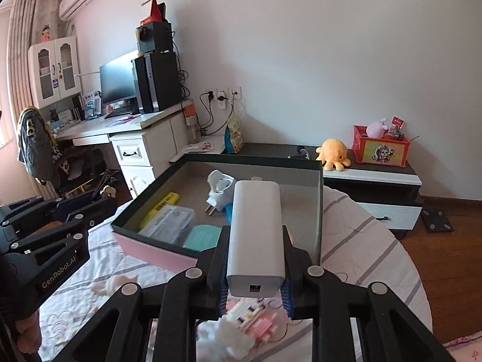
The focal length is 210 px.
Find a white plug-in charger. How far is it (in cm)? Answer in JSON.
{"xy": [255, 259], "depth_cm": 8.0}
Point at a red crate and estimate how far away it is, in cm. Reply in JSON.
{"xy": [386, 152], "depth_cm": 102.0}
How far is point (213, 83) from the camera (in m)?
1.296
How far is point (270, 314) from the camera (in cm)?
17.8
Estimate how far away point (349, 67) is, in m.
1.035
